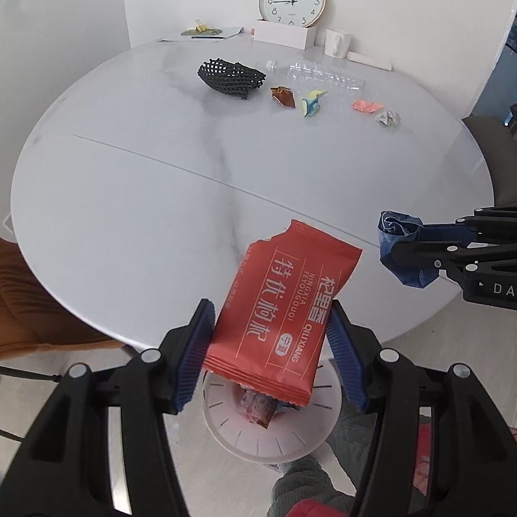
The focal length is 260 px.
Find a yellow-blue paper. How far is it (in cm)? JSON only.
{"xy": [312, 101], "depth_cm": 41.6}
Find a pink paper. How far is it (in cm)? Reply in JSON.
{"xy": [366, 107], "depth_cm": 45.5}
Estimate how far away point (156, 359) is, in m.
0.07
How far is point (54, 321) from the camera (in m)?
0.35
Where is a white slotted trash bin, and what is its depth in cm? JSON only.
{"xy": [231, 429], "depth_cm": 42.3}
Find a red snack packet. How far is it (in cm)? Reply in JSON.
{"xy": [282, 308], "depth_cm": 10.4}
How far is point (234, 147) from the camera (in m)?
0.37
